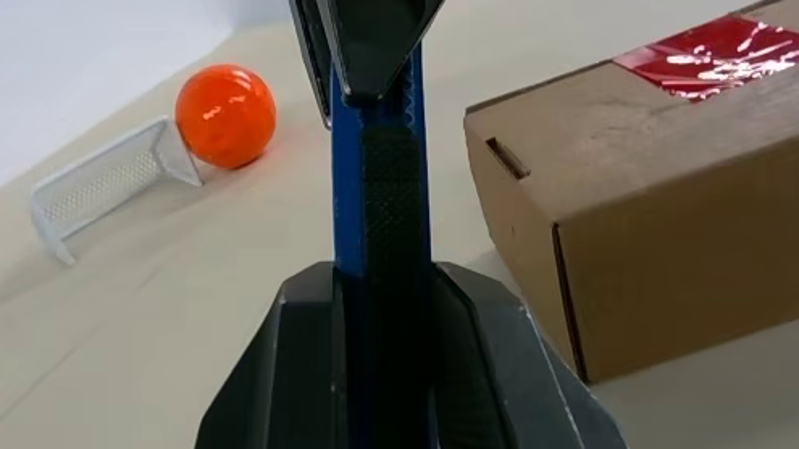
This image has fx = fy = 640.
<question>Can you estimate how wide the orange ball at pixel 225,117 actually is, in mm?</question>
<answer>About 68 mm.</answer>
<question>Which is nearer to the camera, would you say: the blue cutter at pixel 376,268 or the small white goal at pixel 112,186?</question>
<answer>The blue cutter sits closer.</answer>
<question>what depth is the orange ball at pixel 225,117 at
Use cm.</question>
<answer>About 42.1 cm.</answer>
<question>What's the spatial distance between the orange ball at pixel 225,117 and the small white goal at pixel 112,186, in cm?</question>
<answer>approx 9.2 cm</answer>
